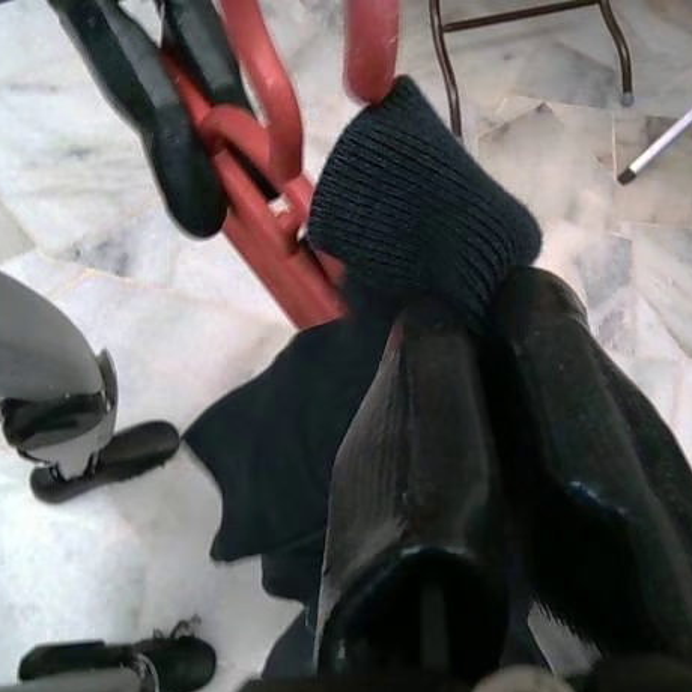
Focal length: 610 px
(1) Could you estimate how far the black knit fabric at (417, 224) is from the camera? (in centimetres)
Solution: 8.4
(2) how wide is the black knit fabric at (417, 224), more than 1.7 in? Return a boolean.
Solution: false
